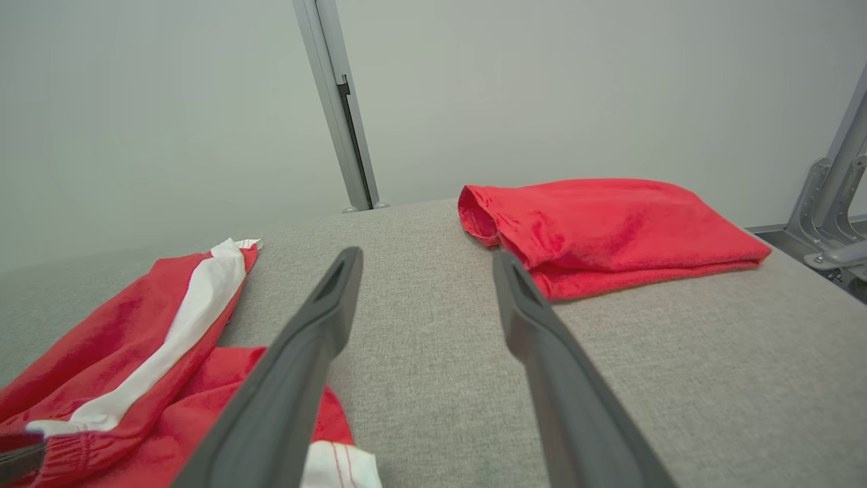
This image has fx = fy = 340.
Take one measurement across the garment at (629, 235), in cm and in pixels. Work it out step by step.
Physical size ~ 21.0 cm
Edges: (483, 244), (740, 229)
Size in the image = sqrt((740 - 483)**2 + (244 - 229)**2) = 257 px
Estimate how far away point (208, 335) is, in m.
0.216
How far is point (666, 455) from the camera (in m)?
0.150
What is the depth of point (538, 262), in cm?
22.9
